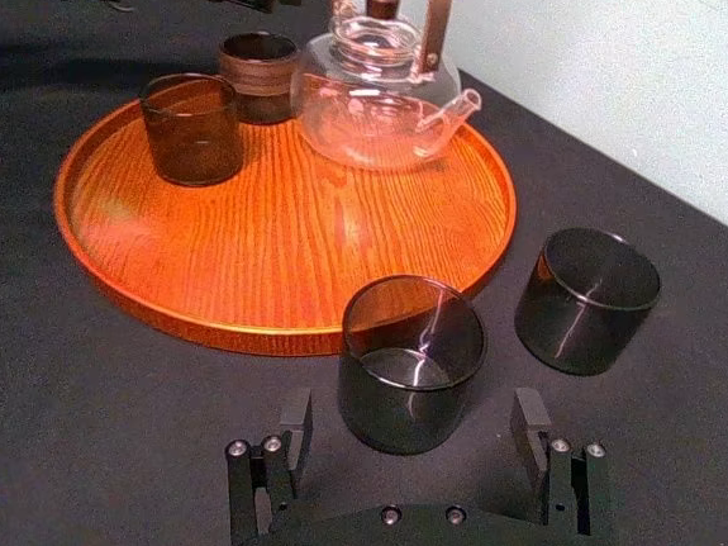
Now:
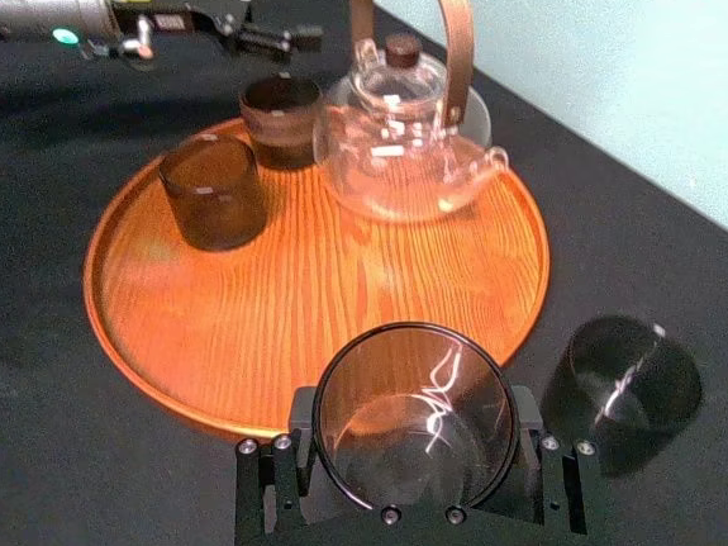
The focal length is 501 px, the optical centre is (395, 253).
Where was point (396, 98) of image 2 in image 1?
[375, 45]
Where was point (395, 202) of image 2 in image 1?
[371, 145]
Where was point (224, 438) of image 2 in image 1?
[206, 346]
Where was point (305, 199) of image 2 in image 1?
[280, 148]
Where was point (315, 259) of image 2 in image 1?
[293, 196]
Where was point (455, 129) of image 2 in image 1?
[431, 76]
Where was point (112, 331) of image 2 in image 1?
[86, 247]
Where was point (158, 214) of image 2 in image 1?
[130, 153]
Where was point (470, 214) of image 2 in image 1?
[439, 167]
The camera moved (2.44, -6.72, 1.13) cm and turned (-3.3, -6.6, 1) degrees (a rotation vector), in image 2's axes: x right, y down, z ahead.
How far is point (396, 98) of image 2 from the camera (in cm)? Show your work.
Same point in image 1: (375, 45)
Lens distortion: small
With the camera's turn undone = (375, 45) rotated by (3.3, 6.6, -1) degrees = (429, 10)
Shift in y = 10 - 98 = -88 px
Pixels from centre = 10 - 253 = -243 px
Depth = (focal length * move down - pixels from centre * move ahead) / shift = (501 * (-6.72) - (-243) * 1.13) / (-88) = (-3366.72 - (-274.59)) / (-88) = -3092.13 / (-88) = 35.1 cm
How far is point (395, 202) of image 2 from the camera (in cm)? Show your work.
Same point in image 1: (371, 145)
Lens distortion: small
With the camera's turn undone = (371, 145) rotated by (3.3, 6.6, -1) degrees = (427, 114)
Shift in y = 114 - 202 = -88 px
Pixels from centre = 114 - 253 = -139 px
Depth = (focal length * move down - pixels from centre * move ahead) / shift = (501 * (-6.72) - (-139) * 1.13) / (-88) = (-3366.72 - (-157.07)) / (-88) = -3209.65 / (-88) = 36.5 cm
